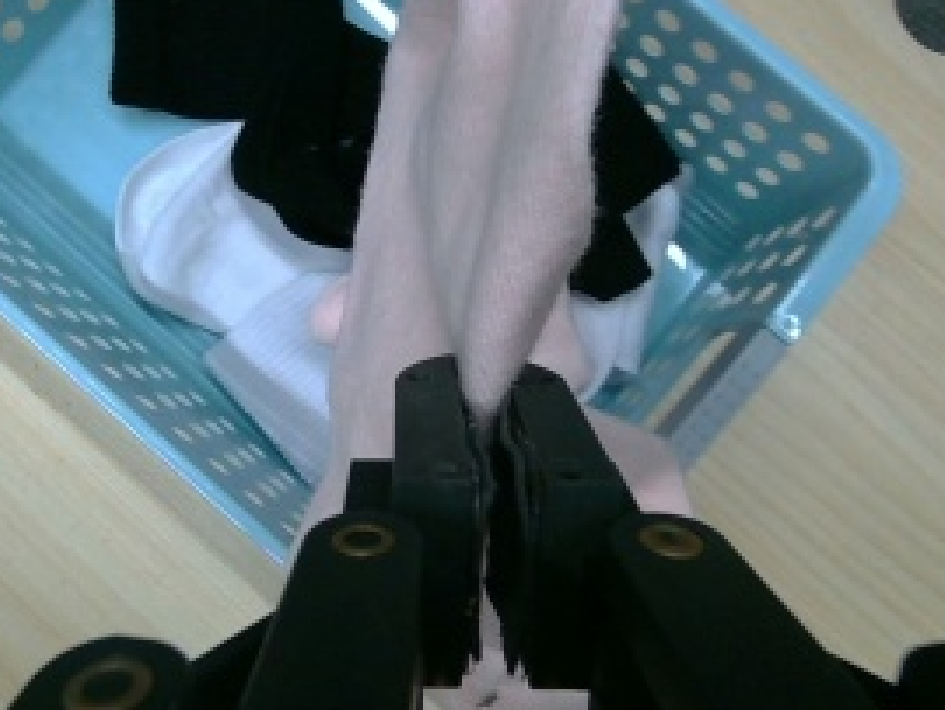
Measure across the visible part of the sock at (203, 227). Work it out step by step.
True span: about 6.9 cm
Edges: (148, 161), (262, 298)
Span in pixels = sqrt((262 - 148)^2 + (298 - 161)^2) = 178 px
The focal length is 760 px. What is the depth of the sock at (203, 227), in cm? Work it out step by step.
Distance = focal length * true span / span in pixels = 760 * 6.9 / 178 = 29.5 cm
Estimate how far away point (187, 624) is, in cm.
30.5
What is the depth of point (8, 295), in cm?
22.8
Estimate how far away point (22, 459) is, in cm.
30.7
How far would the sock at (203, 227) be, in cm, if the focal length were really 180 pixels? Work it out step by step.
Distance = focal length * true span / span in pixels = 180 * 6.9 / 178 = 7.0 cm
